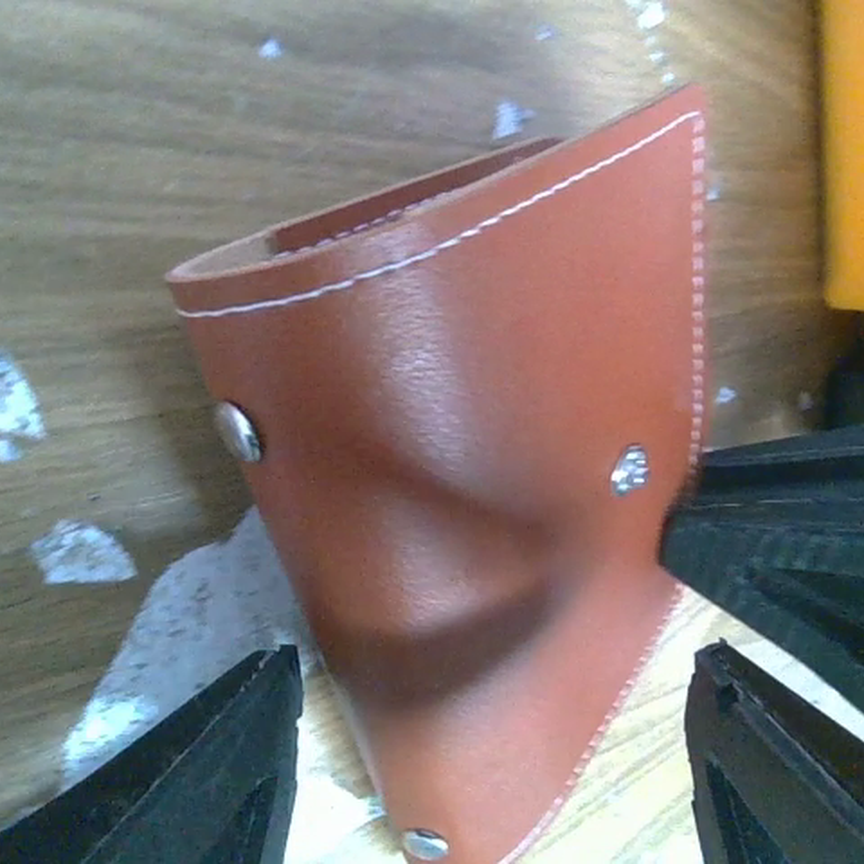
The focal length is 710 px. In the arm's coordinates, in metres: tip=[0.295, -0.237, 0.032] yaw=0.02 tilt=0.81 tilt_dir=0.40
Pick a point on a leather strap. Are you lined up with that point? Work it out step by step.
Leather strap: pixel (447, 350)
Going straight down, the gripper lands at: (479, 685)
Error right in the picture ~ -0.012 m
Error up in the picture ~ 0.047 m
Picture right, in the arm's axes = (cos(yaw), sin(yaw)) = (cos(0.02), sin(0.02)) = (1.000, 0.020)
Picture up, in the arm's axes = (-sin(yaw), cos(yaw)) = (-0.020, 1.000)
Move = error right * picture right + error up * picture up = -0.012 * (1.000, 0.020) + 0.047 * (-0.020, 1.000) = (-0.013, 0.047) m
Target = tip + move = (0.295, -0.237) + (-0.013, 0.047) = (0.282, -0.190) m
Distance to move = sqrt((-0.013)**2 + 0.047**2) = 0.049 m
Lined up (within 0.02 m)? 0.049 >= 0.02, so no
